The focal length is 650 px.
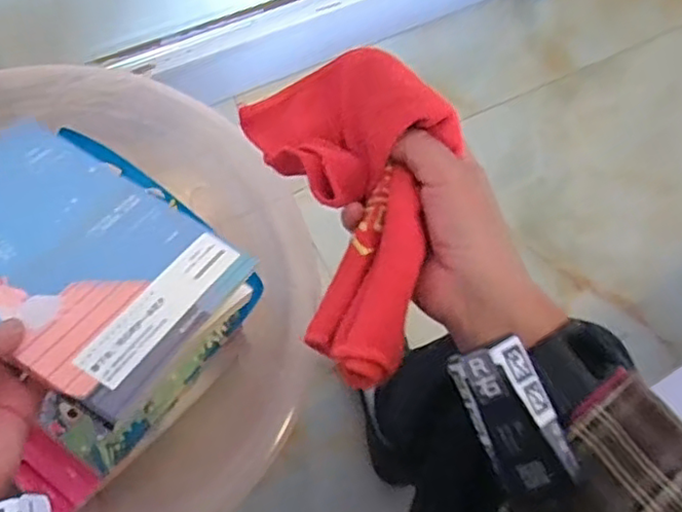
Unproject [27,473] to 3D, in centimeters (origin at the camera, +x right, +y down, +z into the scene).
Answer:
(-23.9, 16.6, 49.0)

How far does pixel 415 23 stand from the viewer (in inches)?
40.81

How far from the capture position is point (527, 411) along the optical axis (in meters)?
0.271

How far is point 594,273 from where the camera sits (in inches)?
36.27

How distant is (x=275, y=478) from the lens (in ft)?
2.516

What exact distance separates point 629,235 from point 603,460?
0.707 m

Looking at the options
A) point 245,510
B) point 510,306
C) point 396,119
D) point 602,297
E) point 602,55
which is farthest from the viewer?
point 602,55

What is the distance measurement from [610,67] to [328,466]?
2.418 feet

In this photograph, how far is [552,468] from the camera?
27.1cm

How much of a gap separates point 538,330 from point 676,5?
98.3 cm

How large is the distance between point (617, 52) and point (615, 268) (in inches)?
13.89

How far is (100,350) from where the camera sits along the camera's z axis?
0.368m

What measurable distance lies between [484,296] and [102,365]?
0.214 m

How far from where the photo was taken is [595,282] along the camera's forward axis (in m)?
0.918

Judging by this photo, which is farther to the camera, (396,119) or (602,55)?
(602,55)

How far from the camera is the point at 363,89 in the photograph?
0.369 metres

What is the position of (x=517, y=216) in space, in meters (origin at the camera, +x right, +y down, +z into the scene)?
(0.265, -0.059, 0.974)

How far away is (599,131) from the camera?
0.968 meters

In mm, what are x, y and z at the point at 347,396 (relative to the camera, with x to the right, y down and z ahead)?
(8, 169, 777)

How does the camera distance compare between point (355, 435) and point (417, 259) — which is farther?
point (355, 435)

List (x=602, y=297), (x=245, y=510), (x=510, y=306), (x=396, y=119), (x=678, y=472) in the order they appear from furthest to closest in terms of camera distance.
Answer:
(x=602, y=297) > (x=245, y=510) > (x=396, y=119) > (x=510, y=306) > (x=678, y=472)

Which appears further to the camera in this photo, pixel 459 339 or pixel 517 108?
pixel 517 108
